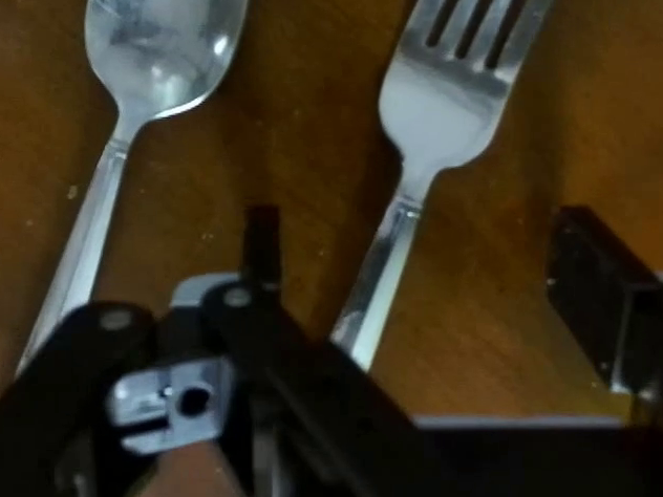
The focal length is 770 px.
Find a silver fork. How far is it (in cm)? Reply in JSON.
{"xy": [440, 104], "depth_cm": 17.0}
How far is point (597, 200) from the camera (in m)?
0.17
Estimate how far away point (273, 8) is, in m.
0.17
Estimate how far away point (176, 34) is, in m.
0.16
